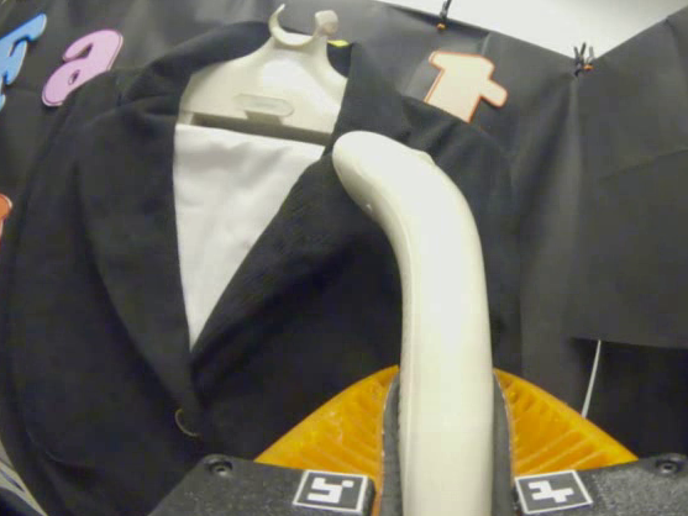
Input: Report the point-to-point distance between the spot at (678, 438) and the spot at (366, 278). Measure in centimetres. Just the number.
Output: 70.8
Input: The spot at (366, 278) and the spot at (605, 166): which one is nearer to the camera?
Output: spot at (366, 278)
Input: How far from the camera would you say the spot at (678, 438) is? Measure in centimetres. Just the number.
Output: 45.3
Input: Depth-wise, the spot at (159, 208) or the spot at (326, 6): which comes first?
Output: spot at (159, 208)
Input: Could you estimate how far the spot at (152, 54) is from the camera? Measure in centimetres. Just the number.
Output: 68.7
